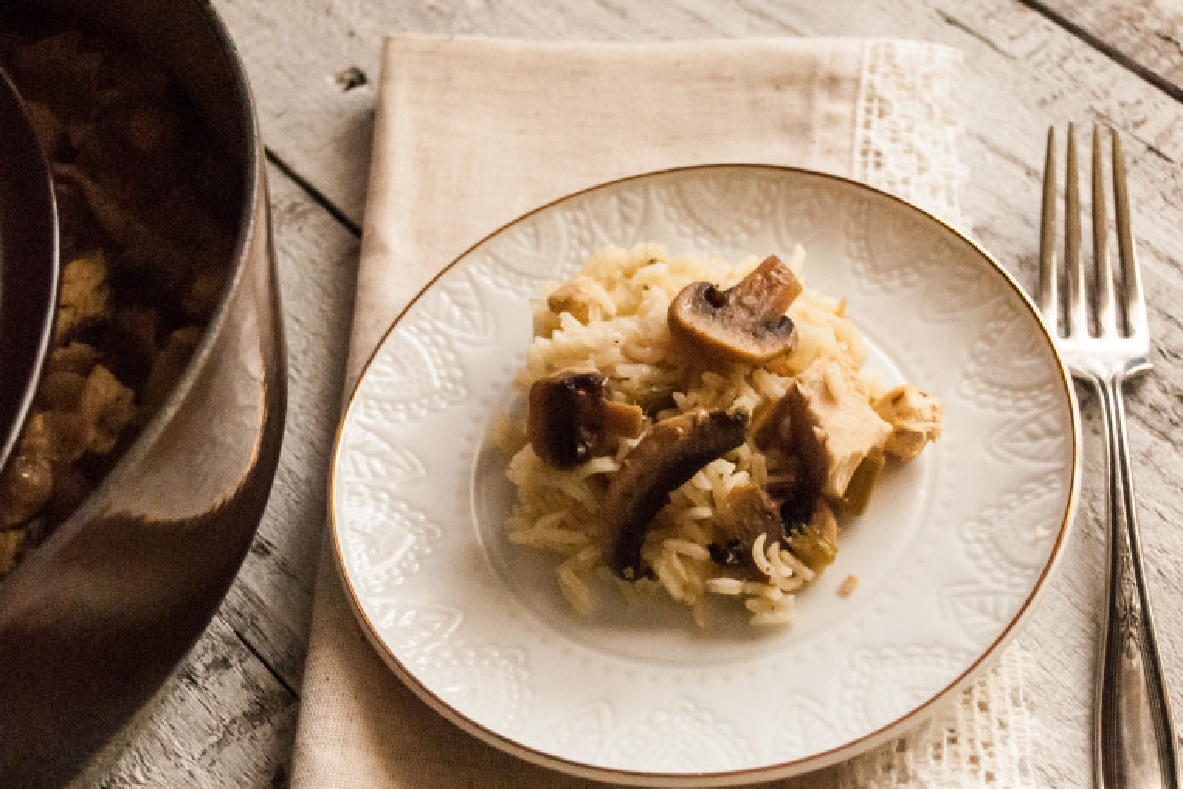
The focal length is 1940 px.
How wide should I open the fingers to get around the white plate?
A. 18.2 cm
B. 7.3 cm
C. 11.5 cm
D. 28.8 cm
A. 18.2 cm
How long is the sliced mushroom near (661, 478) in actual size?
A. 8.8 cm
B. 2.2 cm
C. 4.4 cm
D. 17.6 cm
C. 4.4 cm
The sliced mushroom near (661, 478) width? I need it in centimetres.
1.4 cm
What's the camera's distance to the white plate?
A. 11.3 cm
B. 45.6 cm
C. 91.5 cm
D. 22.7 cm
B. 45.6 cm
